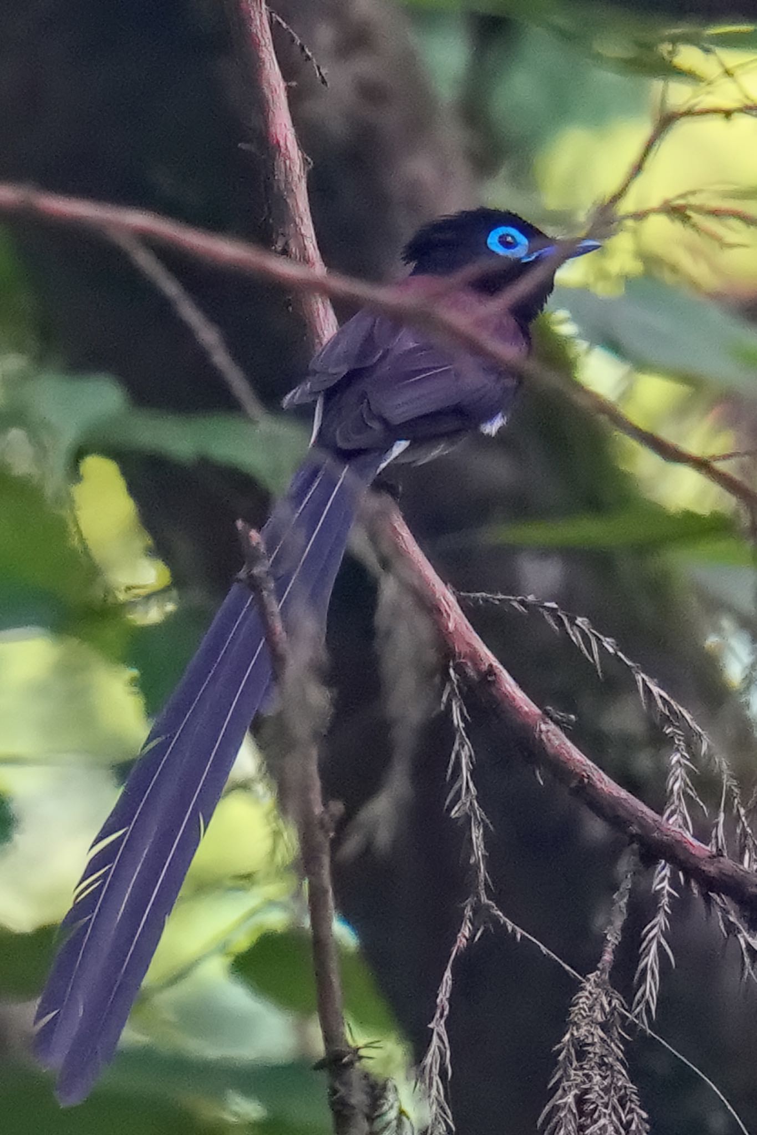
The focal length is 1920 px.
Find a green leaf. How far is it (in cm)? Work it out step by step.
Location: (614, 529)
Edge pixels: (480, 533), (732, 525)
Apparent span = √((732 - 480)² + (533 - 525)²) = 252 px
Physical span ≈ 6.8 cm
Depth = focal length · physical span / apparent span = 1920 · 6.8 / 252 = 51.8 cm
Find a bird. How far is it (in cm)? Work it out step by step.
Location: (306, 548)
Edge pixels: (41, 1059), (504, 215)
Apparent span = √((504 - 41)² + (1059 - 215)²) = 963 px
Physical span ≈ 29.4 cm
Depth = focal length · physical span / apparent span = 1920 · 29.4 / 963 = 58.6 cm
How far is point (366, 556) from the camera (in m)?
0.670
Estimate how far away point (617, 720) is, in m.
0.662
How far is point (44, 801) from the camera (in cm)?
69.5
